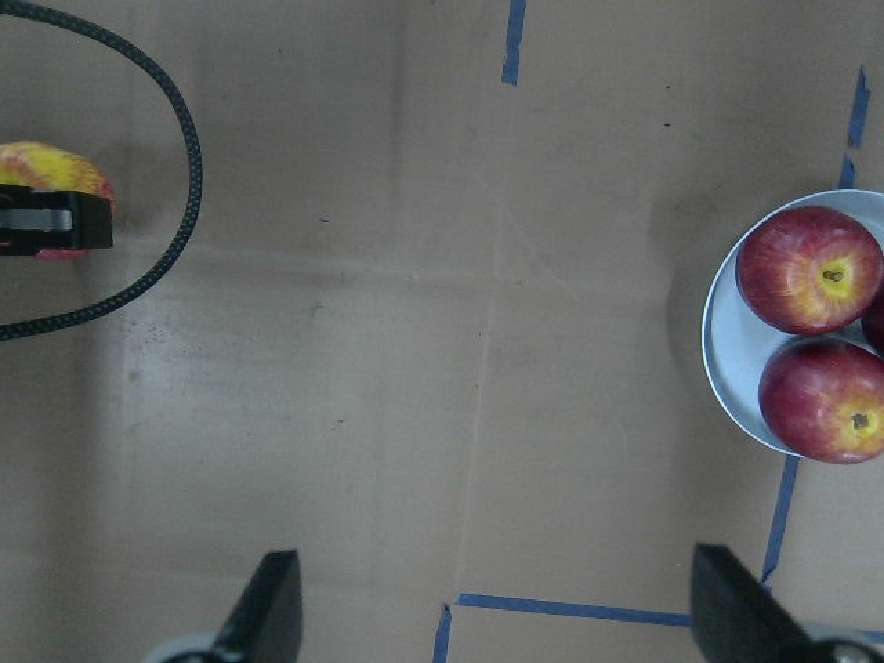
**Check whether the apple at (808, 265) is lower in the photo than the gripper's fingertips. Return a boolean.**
false

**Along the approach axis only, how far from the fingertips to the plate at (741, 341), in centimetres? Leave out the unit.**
29.1

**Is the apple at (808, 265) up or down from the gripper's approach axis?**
up

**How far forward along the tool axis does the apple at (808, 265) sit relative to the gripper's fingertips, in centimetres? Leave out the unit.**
22.1

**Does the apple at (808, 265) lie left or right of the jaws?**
right

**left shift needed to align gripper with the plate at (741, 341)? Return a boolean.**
false

